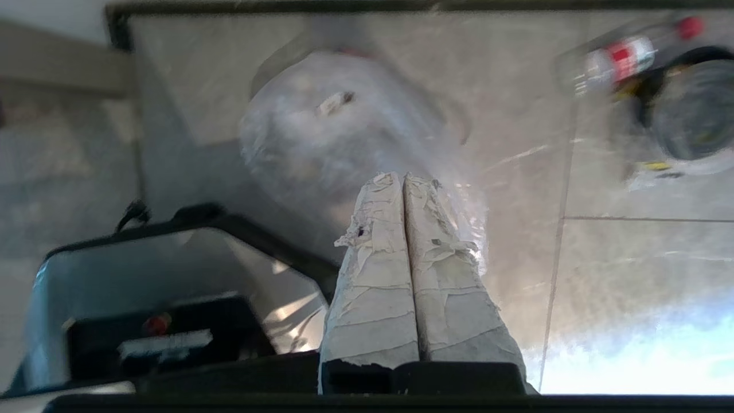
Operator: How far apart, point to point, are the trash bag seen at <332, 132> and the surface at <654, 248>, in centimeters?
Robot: 67.5 centimeters
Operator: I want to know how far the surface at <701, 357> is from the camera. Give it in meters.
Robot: 0.781 meters
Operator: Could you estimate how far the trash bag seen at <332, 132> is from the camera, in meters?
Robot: 0.689 meters
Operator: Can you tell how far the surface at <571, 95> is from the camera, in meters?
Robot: 0.662 meters
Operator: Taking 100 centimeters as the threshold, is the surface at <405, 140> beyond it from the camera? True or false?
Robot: False
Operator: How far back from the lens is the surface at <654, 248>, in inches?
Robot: 28.7 inches
